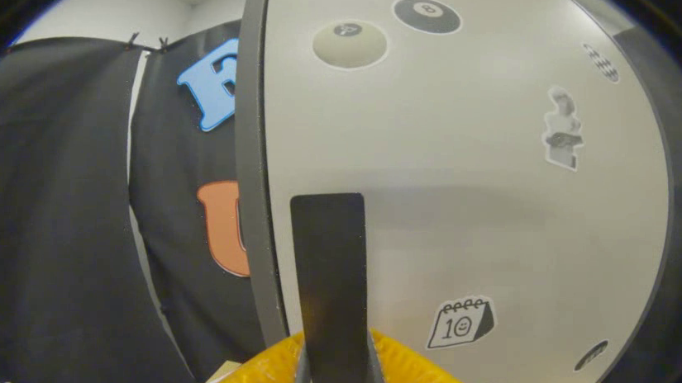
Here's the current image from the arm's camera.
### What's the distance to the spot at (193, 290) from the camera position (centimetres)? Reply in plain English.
Approximately 71.1 centimeters.

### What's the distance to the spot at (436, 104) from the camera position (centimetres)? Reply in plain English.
Approximately 15.2 centimeters.

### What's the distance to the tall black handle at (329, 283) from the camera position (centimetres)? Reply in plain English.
Approximately 10.8 centimeters.

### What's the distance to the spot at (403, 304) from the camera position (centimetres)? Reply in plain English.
Approximately 15.1 centimeters.

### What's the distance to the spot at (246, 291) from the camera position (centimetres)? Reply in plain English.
Approximately 70.7 centimeters.

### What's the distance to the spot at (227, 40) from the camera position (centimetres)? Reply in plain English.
Approximately 76.8 centimeters.

